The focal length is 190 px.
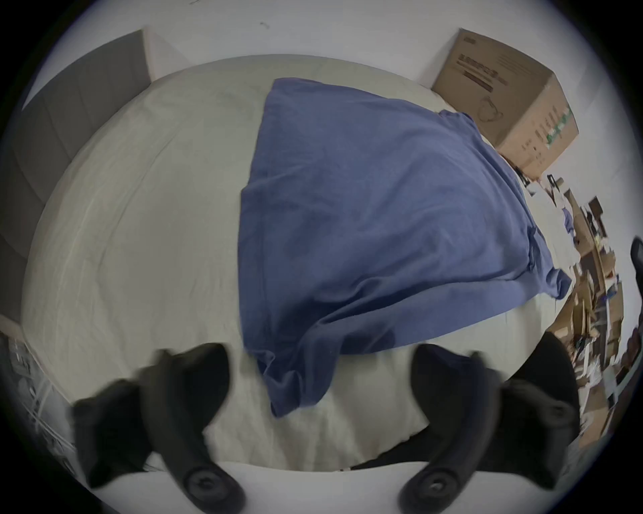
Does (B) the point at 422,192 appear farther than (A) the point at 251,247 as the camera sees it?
Yes

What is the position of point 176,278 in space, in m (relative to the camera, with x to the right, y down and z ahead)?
(-0.112, 0.016, 0.120)

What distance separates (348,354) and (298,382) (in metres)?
0.039

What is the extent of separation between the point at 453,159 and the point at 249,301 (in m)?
0.388

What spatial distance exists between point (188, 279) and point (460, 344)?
0.775 ft

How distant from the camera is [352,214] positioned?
0.543 ft

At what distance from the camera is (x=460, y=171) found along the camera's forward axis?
0.823ft

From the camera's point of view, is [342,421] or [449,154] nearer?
[342,421]

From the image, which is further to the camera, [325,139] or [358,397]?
[325,139]

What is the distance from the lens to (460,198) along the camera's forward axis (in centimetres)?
21.4

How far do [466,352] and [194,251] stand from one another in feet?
0.834

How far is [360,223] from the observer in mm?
162

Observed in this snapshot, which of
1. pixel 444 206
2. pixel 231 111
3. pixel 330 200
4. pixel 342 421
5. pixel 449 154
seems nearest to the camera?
pixel 342 421

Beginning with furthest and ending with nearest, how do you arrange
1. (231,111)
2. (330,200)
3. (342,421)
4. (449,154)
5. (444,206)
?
(449,154) > (231,111) > (444,206) > (330,200) > (342,421)

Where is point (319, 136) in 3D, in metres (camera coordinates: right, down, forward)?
(-0.003, -0.155, 0.211)

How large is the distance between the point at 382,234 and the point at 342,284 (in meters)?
0.058

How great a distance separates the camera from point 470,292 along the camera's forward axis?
0.134 metres

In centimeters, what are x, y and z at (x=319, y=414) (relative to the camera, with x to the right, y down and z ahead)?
(-0.1, 10.7, 10.1)

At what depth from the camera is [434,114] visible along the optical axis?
0.374 m

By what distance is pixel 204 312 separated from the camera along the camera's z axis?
11.5 centimetres

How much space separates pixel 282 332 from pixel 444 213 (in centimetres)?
20.8

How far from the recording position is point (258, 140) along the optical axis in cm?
19.3

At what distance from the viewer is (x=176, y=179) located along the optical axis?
0.156 meters
